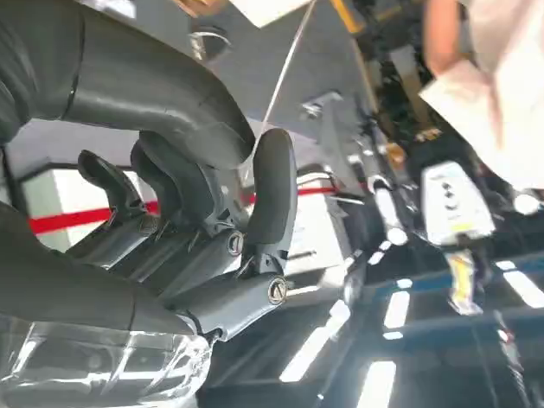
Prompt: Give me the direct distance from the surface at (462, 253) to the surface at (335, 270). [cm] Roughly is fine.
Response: 588

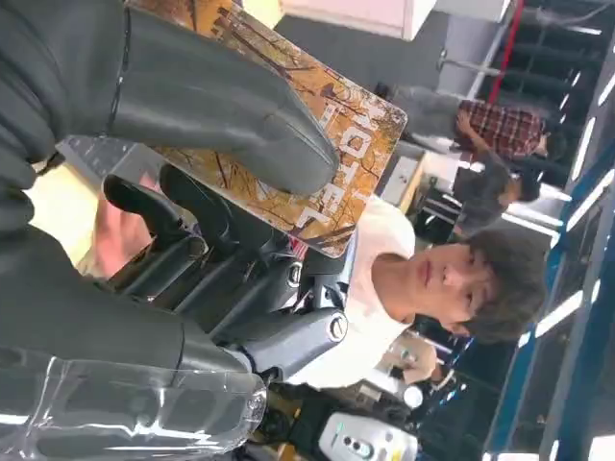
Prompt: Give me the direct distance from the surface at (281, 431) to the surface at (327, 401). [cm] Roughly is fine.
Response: 24

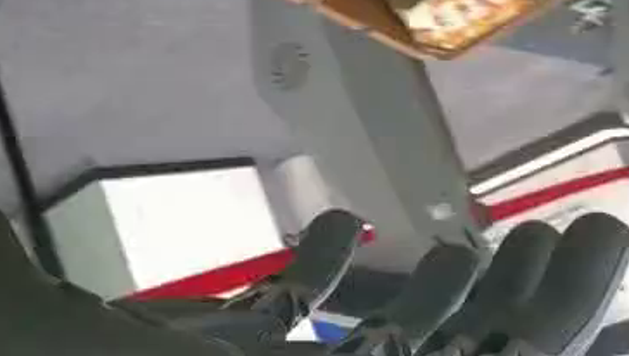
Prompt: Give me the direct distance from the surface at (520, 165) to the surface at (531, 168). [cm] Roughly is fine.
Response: 11

